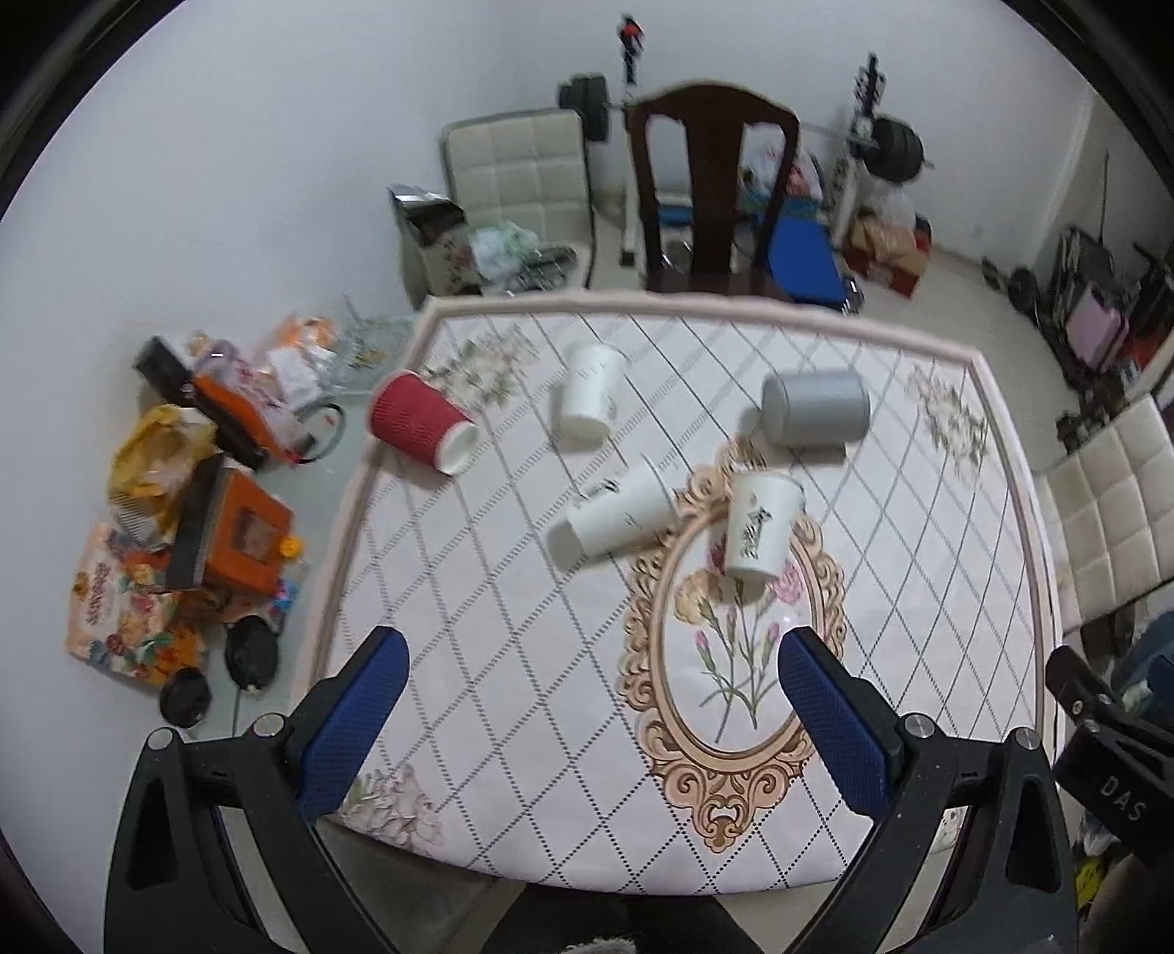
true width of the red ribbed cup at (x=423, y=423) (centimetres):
7.7
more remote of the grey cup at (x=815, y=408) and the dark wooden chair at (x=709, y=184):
dark wooden chair
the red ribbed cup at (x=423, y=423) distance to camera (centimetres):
43.4
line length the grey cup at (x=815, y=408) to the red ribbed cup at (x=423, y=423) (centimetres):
39.5
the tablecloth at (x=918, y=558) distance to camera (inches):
15.3
